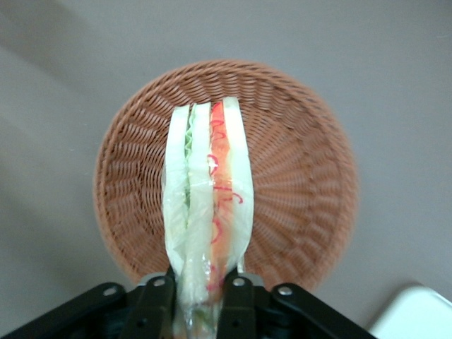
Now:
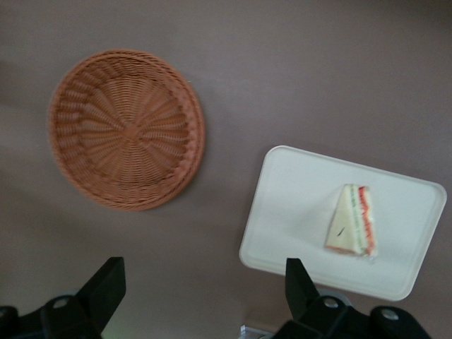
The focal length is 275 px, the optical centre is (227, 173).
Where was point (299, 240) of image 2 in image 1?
out of view
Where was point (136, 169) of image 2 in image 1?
hidden
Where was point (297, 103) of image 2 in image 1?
out of view
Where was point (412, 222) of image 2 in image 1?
out of view
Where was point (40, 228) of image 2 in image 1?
[25, 266]
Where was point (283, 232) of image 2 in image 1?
out of view
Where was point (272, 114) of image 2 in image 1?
[435, 239]
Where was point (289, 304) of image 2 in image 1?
on the gripper
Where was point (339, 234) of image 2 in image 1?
out of view
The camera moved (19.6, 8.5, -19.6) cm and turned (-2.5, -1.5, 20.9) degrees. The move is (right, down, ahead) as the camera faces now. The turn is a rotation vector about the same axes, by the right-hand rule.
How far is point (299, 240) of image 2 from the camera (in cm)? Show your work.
Match in image 1: out of view, so can't triangulate
Estimated depth ≈ 57.6 cm
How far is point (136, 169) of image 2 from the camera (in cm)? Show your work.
Match in image 1: hidden, so can't triangulate
Estimated depth ≈ 55.0 cm
